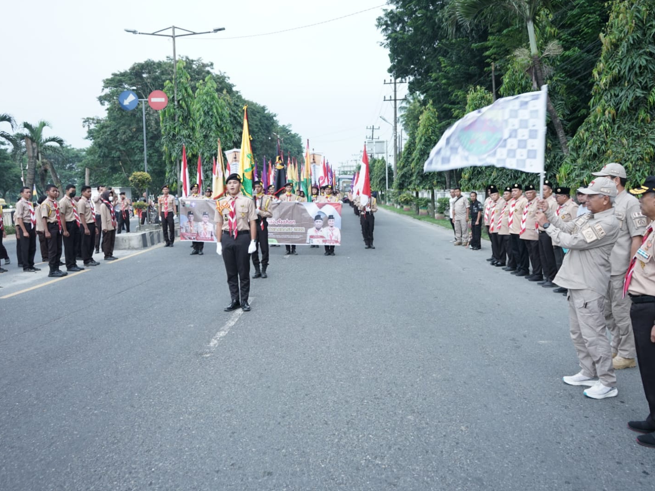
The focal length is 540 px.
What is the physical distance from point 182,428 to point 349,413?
1.19 meters

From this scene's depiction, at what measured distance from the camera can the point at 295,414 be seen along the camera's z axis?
3.98 metres

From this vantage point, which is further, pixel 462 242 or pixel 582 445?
pixel 462 242

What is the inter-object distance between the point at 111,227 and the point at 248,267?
7.91 metres

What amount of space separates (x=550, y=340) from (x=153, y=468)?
14.6 feet

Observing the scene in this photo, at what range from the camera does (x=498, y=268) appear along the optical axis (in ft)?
39.6

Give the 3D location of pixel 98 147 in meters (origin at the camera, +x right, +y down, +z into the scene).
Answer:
(-19.92, -8.48, 47.11)

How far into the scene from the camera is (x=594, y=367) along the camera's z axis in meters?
4.49

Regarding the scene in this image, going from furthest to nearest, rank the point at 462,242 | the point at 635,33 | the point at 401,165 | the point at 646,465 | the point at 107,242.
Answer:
1. the point at 401,165
2. the point at 462,242
3. the point at 107,242
4. the point at 635,33
5. the point at 646,465

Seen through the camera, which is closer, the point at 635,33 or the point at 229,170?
the point at 635,33

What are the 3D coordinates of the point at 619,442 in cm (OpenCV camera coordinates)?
(191, 129, 352)

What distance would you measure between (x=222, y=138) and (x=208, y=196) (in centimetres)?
1100

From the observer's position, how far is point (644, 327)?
11.7ft

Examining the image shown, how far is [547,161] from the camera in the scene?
53.8 ft

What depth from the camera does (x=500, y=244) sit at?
1233 centimetres

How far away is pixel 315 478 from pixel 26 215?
480 inches

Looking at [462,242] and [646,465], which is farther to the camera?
[462,242]

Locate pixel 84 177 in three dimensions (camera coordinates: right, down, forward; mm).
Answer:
(-26446, -7405, 58986)

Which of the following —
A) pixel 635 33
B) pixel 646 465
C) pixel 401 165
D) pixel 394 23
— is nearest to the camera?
pixel 646 465

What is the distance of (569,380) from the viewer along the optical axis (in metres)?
4.57

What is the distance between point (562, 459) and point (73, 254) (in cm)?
1110

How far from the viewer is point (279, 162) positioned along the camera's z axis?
16.9m

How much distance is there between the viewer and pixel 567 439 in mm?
3553
